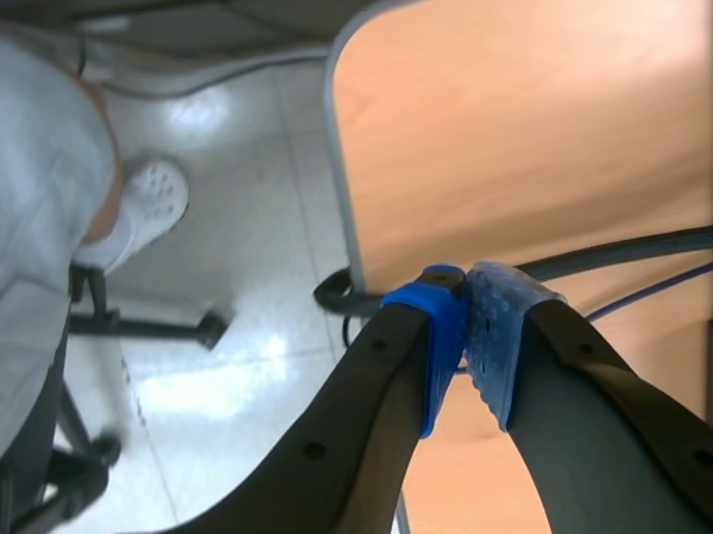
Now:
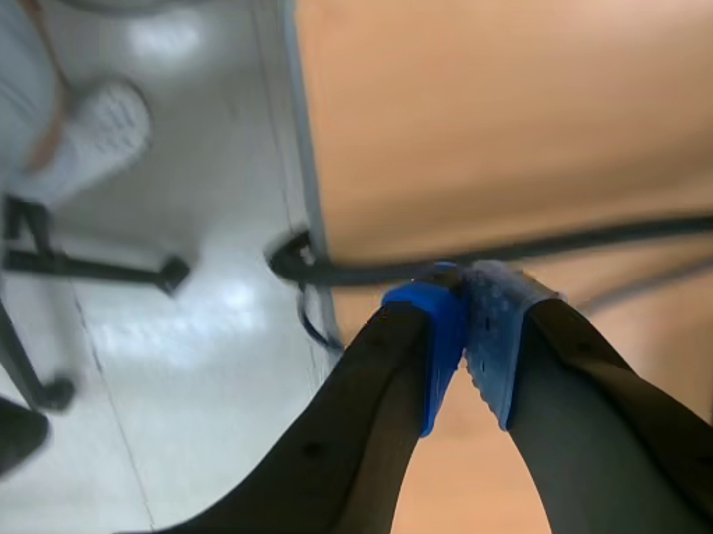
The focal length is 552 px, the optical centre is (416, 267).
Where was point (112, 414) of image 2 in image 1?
[155, 467]
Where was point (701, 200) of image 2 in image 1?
[669, 223]
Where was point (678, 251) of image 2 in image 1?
[656, 267]
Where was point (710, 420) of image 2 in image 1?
[702, 414]
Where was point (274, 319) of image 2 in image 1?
[304, 365]
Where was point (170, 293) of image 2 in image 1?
[209, 347]
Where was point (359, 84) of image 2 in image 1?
[385, 151]
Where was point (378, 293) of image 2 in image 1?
hidden
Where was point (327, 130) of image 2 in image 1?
[361, 188]
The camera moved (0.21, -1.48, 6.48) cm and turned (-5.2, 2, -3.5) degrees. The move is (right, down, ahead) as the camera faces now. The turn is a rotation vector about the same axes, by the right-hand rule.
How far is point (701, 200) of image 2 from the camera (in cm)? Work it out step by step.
Match in image 1: (669, 223)
Lens distortion: small
With the camera's turn undone = (669, 223) rotated by (5.2, -2, 3.5) degrees = (652, 188)
Parallax in x = 652 - 701 = -49 px
Pixels from centre = 652 - 416 = 236 px
Depth = (focal length * move right - pixels from centre * move ahead) / parallax = (552 * 0.21 - 236 * 6.48) / (-49) = (115.92 - 1529.28) / (-49) = -1413.36 / (-49) = 28.8 cm
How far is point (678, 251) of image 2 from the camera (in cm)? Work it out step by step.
Match in image 1: (656, 267)
Lens distortion: small
With the camera's turn undone = (656, 267) rotated by (5.2, -2, 3.5) degrees = (635, 231)
Parallax in x = 635 - 678 = -43 px
Pixels from centre = 635 - 416 = 219 px
Depth = (focal length * move right - pixels from centre * move ahead) / parallax = (552 * 0.21 - 219 * 6.48) / (-43) = (115.92 - 1419.12) / (-43) = -1303.2 / (-43) = 30.3 cm
